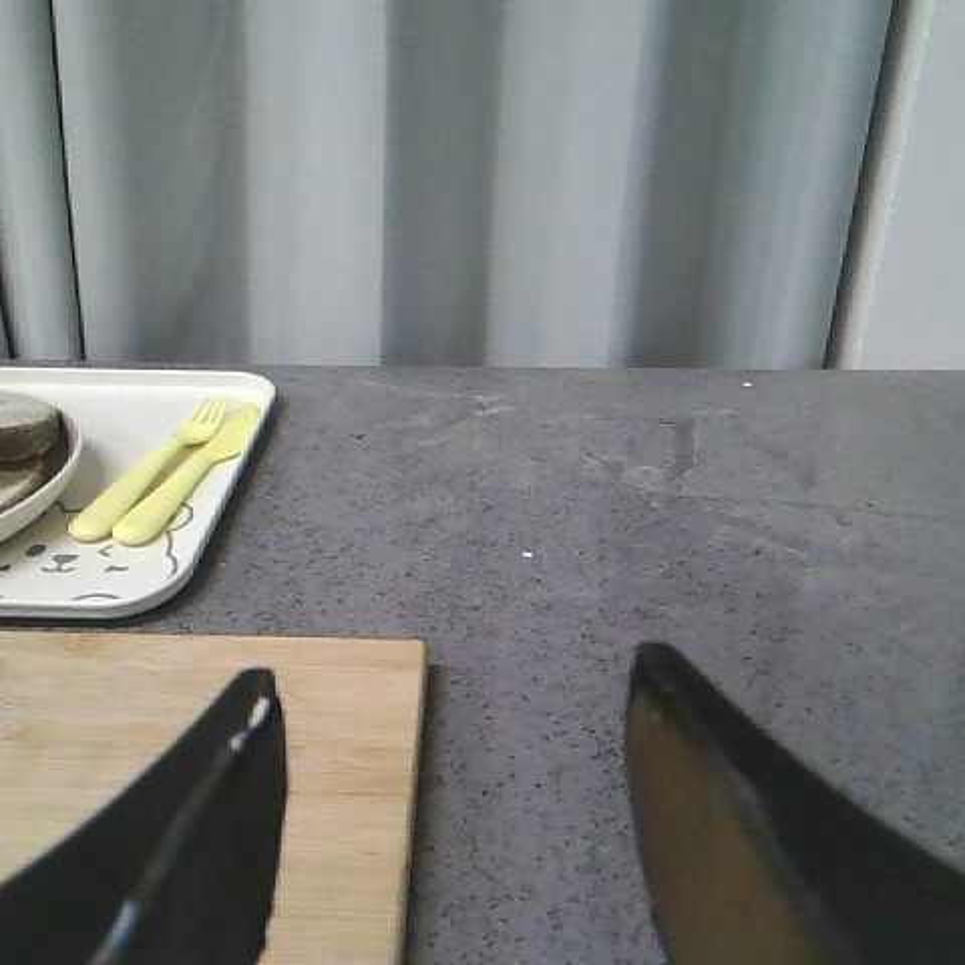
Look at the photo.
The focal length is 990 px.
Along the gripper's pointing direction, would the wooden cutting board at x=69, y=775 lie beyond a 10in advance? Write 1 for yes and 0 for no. 0
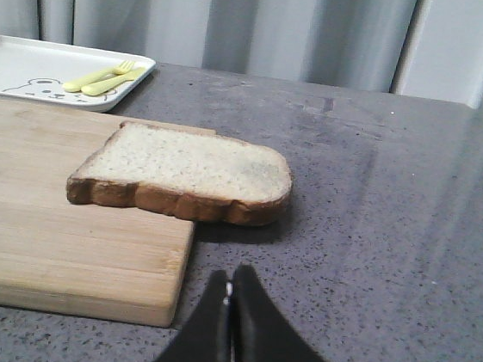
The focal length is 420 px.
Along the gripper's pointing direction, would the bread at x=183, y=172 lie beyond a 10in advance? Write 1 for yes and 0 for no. 0
